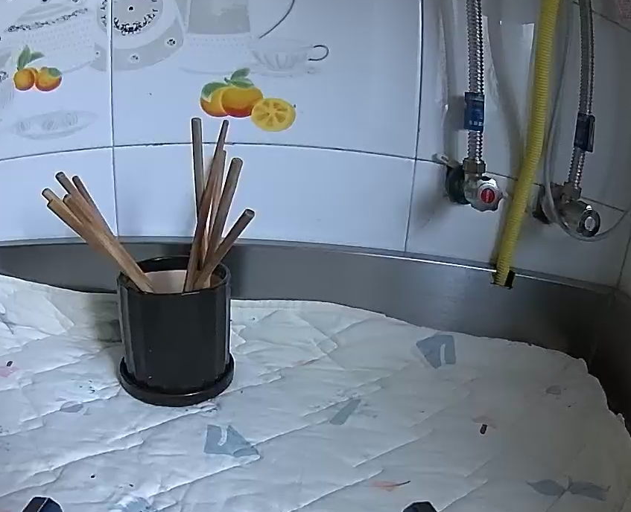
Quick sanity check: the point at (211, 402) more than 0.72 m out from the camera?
No
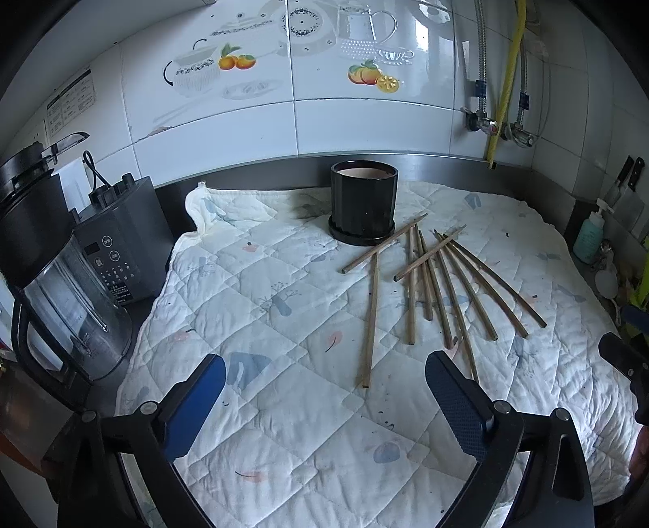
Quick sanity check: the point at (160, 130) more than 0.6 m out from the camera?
No
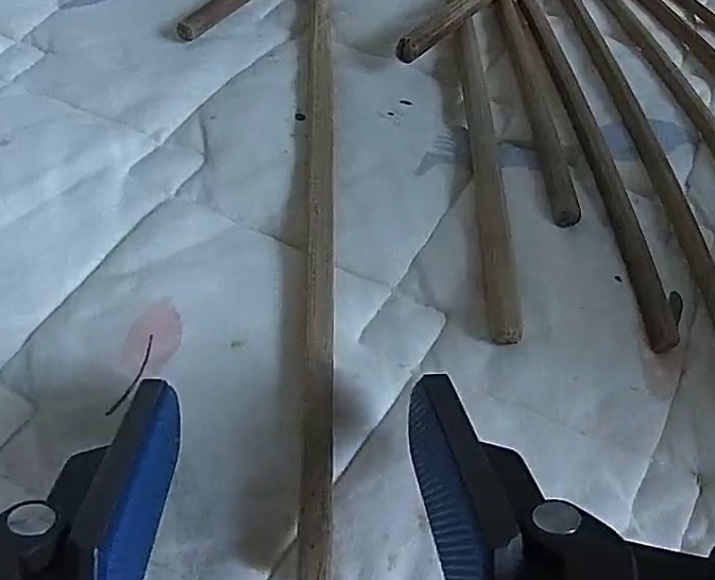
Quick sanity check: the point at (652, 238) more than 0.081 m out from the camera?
Yes
